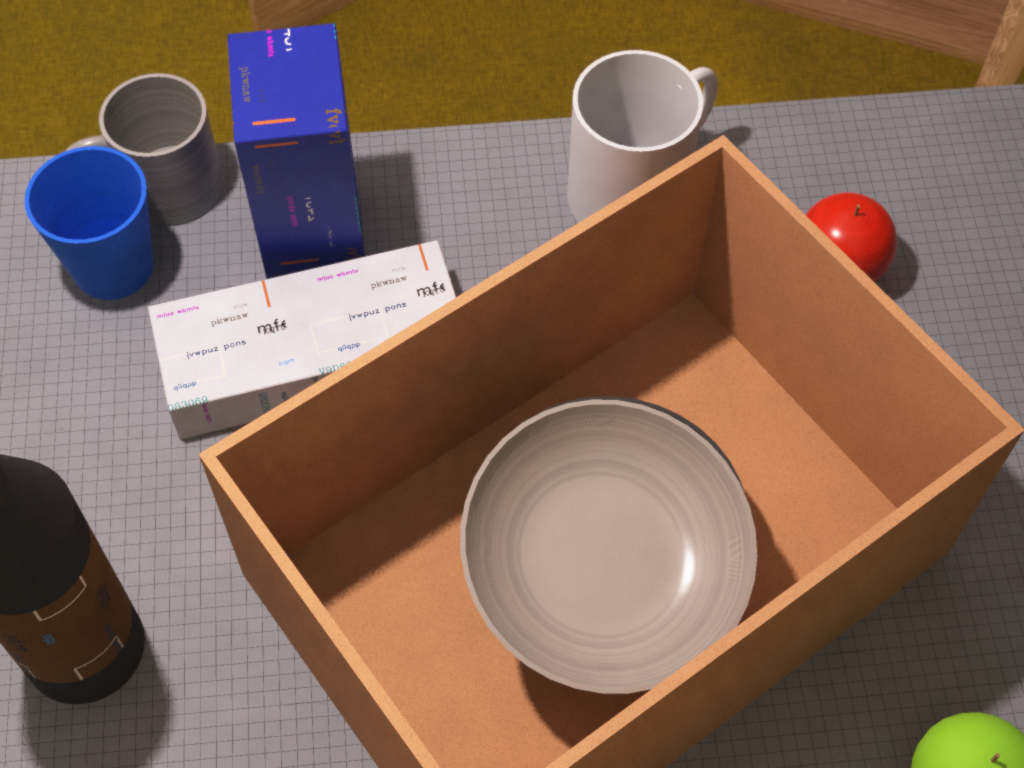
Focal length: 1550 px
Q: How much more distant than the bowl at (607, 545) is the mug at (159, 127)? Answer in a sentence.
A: It's 21.2cm farther away.
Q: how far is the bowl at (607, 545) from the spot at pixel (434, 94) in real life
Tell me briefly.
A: Somewhere around 118.1cm.
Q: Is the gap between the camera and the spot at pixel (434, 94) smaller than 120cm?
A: No.
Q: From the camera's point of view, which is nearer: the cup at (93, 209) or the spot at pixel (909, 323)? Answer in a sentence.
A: The nearer one is the spot at pixel (909, 323).
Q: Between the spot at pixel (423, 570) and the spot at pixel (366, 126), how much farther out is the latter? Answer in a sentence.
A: The gap is 98.0cm.
